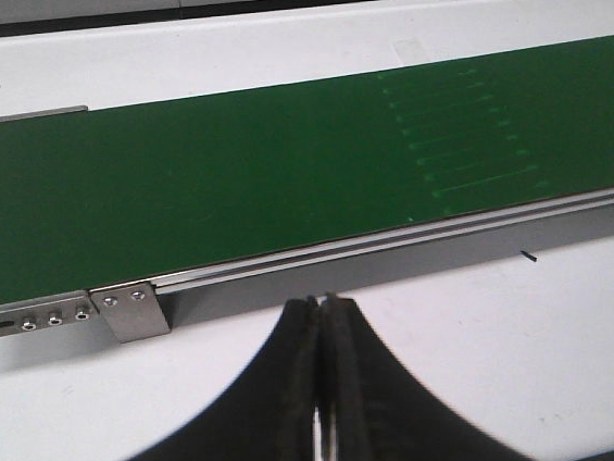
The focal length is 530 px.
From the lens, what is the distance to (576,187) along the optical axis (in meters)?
0.358

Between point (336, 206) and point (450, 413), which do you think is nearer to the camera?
point (450, 413)

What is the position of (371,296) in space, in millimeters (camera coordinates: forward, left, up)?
(389, -47, -48)

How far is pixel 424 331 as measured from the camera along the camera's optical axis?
0.374 meters

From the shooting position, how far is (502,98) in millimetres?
407

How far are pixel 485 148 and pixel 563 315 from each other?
0.132 m

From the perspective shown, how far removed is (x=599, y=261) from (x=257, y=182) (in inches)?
10.56

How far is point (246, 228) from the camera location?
0.337 meters

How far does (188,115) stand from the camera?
39.3cm

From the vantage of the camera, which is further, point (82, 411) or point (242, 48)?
point (242, 48)

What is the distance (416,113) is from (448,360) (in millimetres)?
179

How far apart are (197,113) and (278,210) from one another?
0.108 m

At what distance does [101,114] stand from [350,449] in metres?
0.375

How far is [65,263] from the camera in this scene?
1.053ft

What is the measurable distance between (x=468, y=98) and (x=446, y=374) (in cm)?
20.6

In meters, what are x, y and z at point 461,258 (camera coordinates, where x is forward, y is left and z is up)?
(0.408, -0.118, -0.021)

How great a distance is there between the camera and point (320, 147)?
14.83 inches

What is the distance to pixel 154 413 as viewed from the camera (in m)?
0.342

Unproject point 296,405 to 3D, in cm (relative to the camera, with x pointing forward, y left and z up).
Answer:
(7.4, 0.1, -2.4)

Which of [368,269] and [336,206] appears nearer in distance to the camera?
[336,206]

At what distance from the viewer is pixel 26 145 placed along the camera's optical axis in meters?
0.374

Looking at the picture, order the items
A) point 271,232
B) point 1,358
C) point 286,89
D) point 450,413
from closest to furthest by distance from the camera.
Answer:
1. point 450,413
2. point 271,232
3. point 1,358
4. point 286,89

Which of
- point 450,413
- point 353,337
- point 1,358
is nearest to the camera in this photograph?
point 450,413
